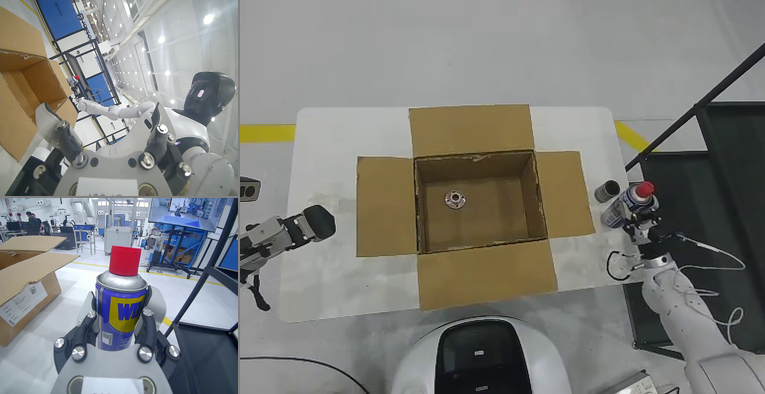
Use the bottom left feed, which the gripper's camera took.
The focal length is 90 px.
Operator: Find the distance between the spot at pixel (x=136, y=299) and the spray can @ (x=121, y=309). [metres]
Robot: I'd say 0.018 m.
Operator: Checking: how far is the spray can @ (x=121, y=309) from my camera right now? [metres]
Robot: I'd say 0.092 m.
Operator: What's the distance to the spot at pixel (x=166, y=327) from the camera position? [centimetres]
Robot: About 95.9 cm from the camera.
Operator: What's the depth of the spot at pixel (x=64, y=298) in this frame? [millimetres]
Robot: I'd say 348 mm.
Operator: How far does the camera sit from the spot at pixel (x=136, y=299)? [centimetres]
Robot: 8.9 cm.
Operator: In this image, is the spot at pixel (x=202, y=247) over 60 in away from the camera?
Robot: yes
